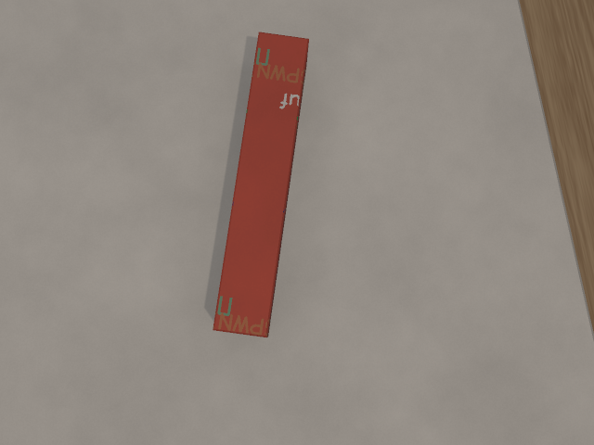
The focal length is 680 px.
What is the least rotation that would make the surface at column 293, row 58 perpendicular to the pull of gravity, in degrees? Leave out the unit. 0
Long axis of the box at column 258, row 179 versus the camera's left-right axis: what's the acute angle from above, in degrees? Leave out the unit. 82
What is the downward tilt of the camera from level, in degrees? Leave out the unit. 81
